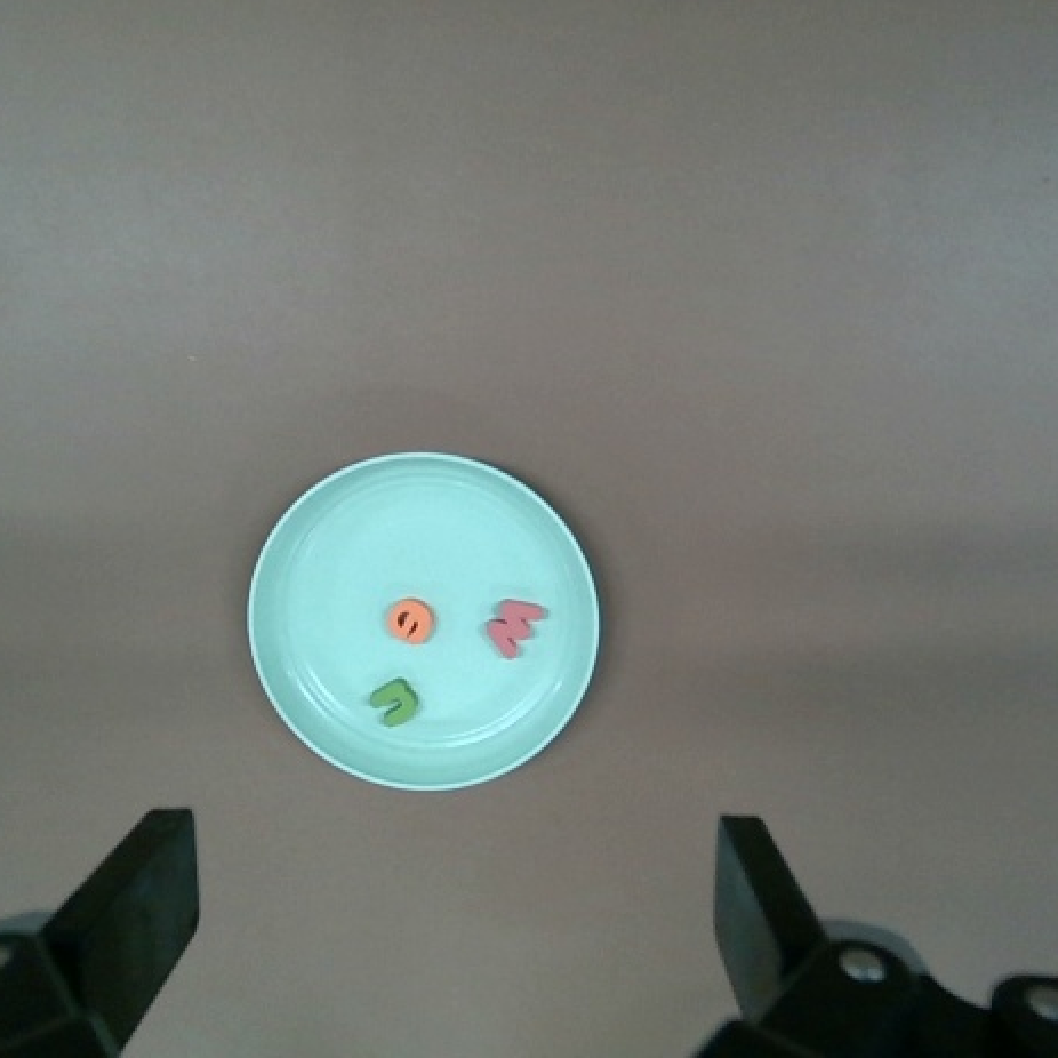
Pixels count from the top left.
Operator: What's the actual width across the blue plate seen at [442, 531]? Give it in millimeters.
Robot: 197 millimeters
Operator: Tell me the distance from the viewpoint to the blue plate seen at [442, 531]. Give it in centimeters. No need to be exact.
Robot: 51 centimeters
